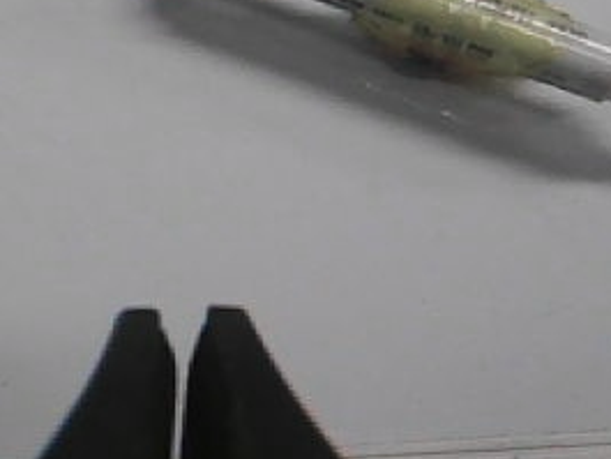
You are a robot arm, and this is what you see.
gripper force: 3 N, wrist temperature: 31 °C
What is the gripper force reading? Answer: The gripper force reads 3 N.
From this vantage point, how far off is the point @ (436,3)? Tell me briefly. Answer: Depth: 25.1 cm.
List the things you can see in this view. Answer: gripper fingers, silver and yellowish-green object, pale surface
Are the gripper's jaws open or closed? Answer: nearly closed, with a narrow gap
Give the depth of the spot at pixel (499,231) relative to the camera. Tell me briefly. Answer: Maybe 26.9 cm.
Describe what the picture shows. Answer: Two dark gripper fingers point up over a pale grey surface, with a shiny, silvery object wrapped in something yellowish-green partly in view at the top right.
